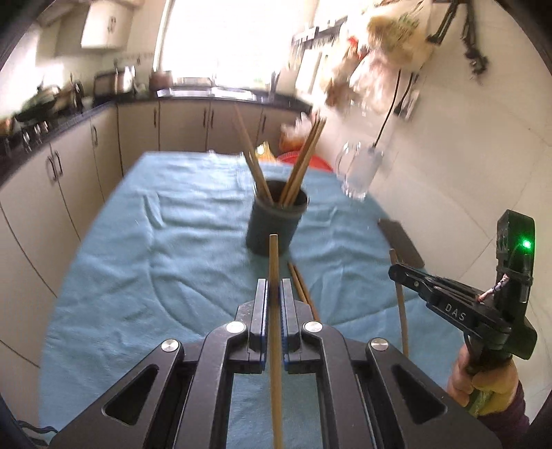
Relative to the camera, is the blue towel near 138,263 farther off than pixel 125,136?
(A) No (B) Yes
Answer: (A) No
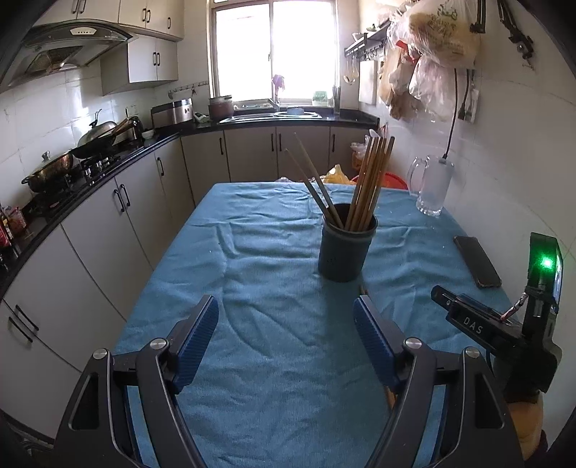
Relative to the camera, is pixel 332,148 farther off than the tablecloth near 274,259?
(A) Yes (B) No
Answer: (A) Yes
